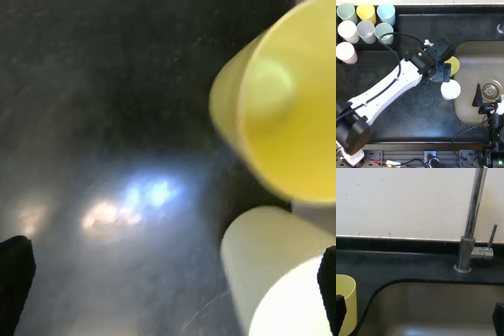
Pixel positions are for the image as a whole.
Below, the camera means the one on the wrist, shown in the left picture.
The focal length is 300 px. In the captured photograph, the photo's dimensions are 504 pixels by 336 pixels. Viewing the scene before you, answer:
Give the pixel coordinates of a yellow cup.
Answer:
(326,103)

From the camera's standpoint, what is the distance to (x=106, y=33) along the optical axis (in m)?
0.171

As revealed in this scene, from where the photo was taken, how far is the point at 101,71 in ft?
0.574

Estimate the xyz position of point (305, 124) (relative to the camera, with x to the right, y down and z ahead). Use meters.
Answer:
(0.079, -0.025, 0.175)

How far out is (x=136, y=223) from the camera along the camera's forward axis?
7.78 inches

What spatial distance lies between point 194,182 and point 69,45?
0.111m

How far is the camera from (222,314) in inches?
8.74

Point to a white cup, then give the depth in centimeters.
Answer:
(288, 281), 13.1 centimeters

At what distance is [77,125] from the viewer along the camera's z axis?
17.9 cm

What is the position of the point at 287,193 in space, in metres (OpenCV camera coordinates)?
(0.049, 0.010, 0.125)

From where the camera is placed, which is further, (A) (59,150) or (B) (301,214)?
(B) (301,214)

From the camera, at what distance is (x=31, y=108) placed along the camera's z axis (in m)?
0.173

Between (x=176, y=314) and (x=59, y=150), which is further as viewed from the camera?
(x=176, y=314)

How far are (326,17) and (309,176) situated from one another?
0.224 ft

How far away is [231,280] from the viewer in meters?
0.177

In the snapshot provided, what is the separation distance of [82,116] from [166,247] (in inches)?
4.00

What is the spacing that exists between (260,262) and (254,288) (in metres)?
0.014

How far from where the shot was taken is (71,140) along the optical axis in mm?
180
